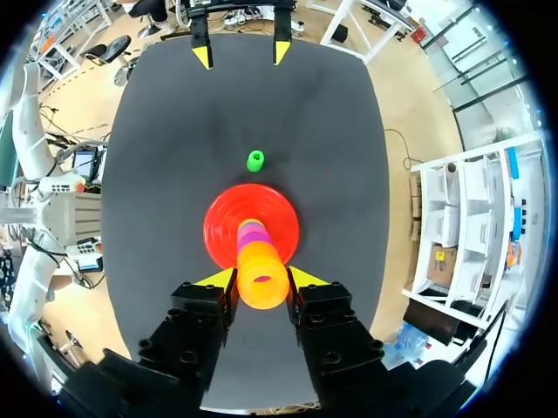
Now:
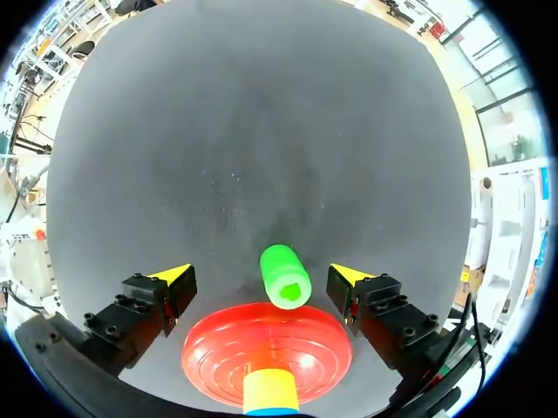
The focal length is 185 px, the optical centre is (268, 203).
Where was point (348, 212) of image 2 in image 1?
[285, 146]
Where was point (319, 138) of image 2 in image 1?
[273, 119]
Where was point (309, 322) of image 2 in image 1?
[270, 188]
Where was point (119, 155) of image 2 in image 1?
[183, 123]
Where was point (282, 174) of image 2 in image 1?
[258, 132]
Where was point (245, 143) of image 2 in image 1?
[244, 121]
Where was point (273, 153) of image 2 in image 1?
[254, 124]
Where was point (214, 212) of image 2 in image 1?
[231, 145]
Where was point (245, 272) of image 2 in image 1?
[242, 168]
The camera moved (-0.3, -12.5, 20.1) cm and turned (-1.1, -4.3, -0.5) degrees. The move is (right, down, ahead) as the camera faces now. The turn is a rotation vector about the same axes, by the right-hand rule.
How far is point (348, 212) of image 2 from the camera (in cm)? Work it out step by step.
In image 1: (285, 146)
Lens distortion: too large to triangulate
Estimated depth ≈ 13.9 cm
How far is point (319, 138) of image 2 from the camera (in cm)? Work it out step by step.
In image 1: (273, 119)
Lens distortion: too large to triangulate
Estimated depth ≈ 13.9 cm
